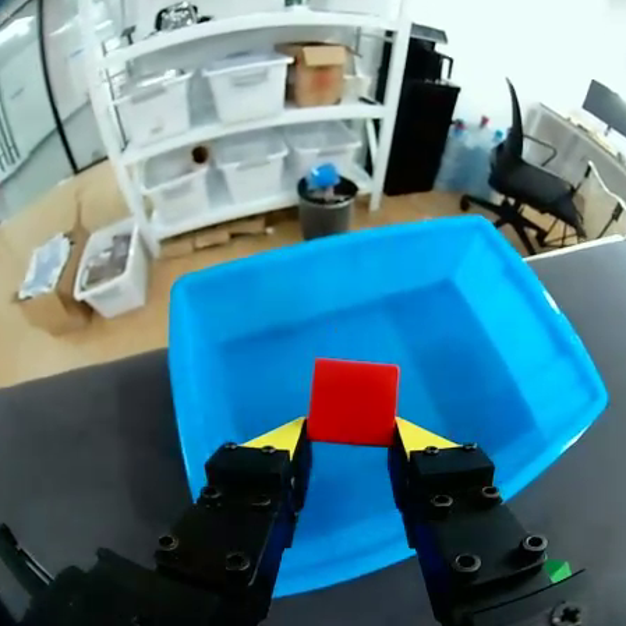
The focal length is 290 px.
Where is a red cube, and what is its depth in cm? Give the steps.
Position in the image: (354, 396)
Opposite edges: (311, 398), (397, 407)
Apparent size = sqrt((397 - 311)^2 + (407 - 398)^2) = 86 px
Physical size: about 3.5 cm
Distance from the camera = focal length * physical size / apparent size = 290 * 3.5 / 86 = 11.8 cm
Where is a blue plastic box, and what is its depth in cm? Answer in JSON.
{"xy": [435, 299], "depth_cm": 24.5}
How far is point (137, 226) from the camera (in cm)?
101.0
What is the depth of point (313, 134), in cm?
121.1
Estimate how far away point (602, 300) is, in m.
0.280
